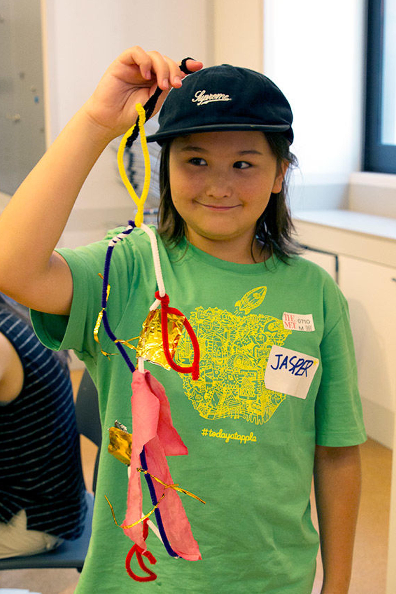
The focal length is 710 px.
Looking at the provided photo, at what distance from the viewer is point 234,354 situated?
93 cm

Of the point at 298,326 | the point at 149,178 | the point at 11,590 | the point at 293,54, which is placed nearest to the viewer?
the point at 149,178

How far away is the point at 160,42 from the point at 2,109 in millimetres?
1629

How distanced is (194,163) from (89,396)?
953mm

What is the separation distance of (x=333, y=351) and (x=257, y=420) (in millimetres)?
157

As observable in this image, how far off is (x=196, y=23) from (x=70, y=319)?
3577 mm

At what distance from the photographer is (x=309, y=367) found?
96 centimetres

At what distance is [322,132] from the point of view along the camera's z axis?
3761 millimetres

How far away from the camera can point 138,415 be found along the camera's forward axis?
0.67 metres

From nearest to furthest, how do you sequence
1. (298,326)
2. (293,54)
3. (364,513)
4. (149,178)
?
(149,178), (298,326), (364,513), (293,54)

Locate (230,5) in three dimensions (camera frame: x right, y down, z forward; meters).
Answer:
(0.17, -1.58, 3.87)

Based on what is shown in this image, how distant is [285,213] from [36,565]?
3.13 ft

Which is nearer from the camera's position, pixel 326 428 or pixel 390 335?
pixel 326 428

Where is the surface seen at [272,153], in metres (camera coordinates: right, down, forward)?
(0.10, -0.18, 0.91)

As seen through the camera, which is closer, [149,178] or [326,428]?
[149,178]

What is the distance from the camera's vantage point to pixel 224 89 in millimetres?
848

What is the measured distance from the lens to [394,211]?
3511 mm

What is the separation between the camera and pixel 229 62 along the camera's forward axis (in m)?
3.98

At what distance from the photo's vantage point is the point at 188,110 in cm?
85

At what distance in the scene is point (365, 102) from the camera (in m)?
3.81

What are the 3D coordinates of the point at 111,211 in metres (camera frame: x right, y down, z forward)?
(-0.49, -0.48, 4.04)

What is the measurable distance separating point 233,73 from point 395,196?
280 cm

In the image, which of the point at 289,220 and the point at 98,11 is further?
the point at 98,11
